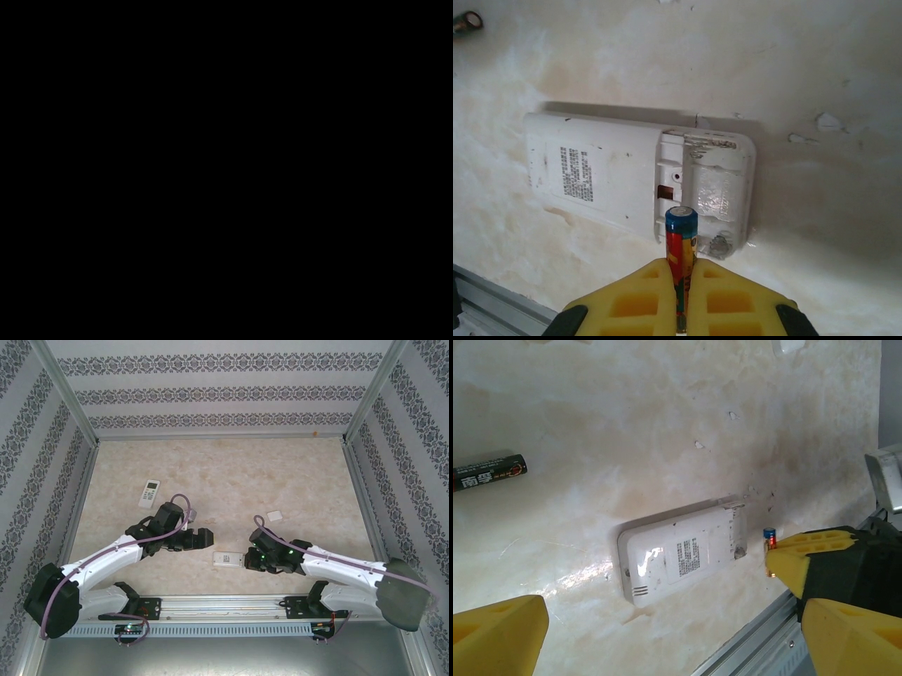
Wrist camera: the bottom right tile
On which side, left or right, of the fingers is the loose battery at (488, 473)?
My answer: left.
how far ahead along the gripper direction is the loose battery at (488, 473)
Around 0.051 m to go.
